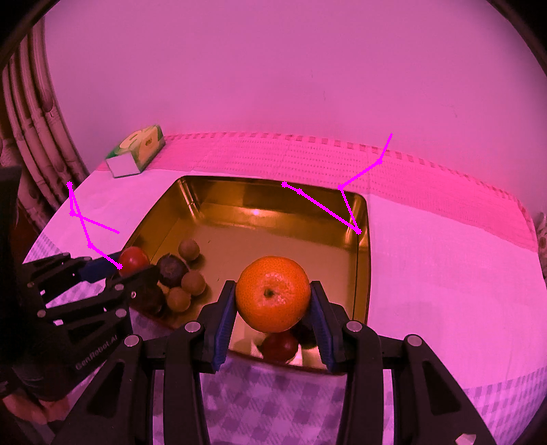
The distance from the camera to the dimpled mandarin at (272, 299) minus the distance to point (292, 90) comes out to -9.6 inches.
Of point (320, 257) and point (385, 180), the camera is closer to point (320, 257).
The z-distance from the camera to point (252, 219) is 10.4 inches.
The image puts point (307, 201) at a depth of 9.4 inches.
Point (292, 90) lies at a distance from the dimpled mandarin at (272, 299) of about 15.5 inches.
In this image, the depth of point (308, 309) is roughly 4.2 inches.
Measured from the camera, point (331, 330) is 2.9 inches away.
